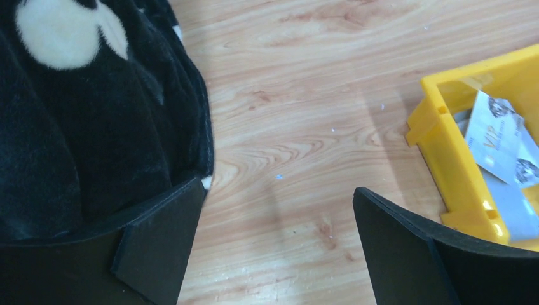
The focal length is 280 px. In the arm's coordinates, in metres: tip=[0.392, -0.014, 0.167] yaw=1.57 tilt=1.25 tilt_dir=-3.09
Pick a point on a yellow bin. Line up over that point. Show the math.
Yellow bin: pixel (504, 75)
Spot straight below the gripper: (296, 225)
Offset right in the picture ≈ 0.203 m
Offset up in the picture ≈ 0.129 m
Picture right, in the arm's axes = (cos(yaw), sin(yaw)) = (cos(1.57), sin(1.57)) = (0.001, 1.000)
Picture up, in the arm's axes = (-sin(yaw), cos(yaw)) = (-1.000, 0.001)
Move = offset right · picture right + offset up · picture up = 0.203 · (0.001, 1.000) + 0.129 · (-1.000, 0.001) = (-0.129, 0.203) m
New position = tip + move = (0.392, -0.014) + (-0.129, 0.203) = (0.263, 0.189) m
Length of the move = √((-0.129)² + 0.203²) = 0.241 m
Lined up before moving (within 0.02 m)? 0.241 ≥ 0.02, so no
